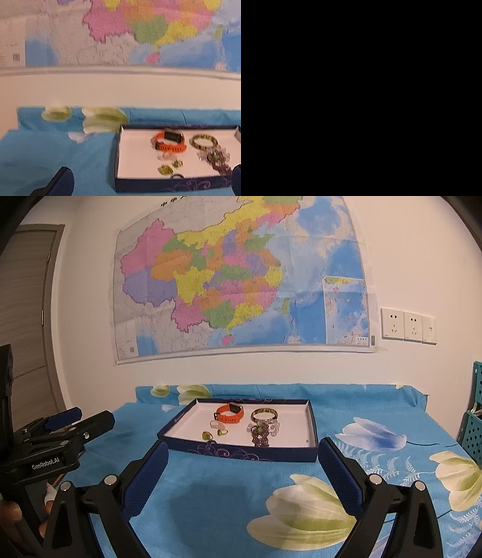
Between the dark blue shallow box seen at column 173, row 185 and the point at column 60, row 77, the more distant from the lens is the point at column 60, row 77.
As the crow flies, the point at column 60, row 77 to the dark blue shallow box seen at column 173, row 185 is 393mm.
From the lens, the point at column 169, row 146 is about 376mm away.
Along the camera's viewing axis, the point at column 108, row 43 is 485mm out.
The camera is separated from the point at column 37, row 92 by 530mm.
In the comparison between the point at column 57, row 151 and the point at column 139, row 173, the closer to the camera is the point at column 139, row 173.
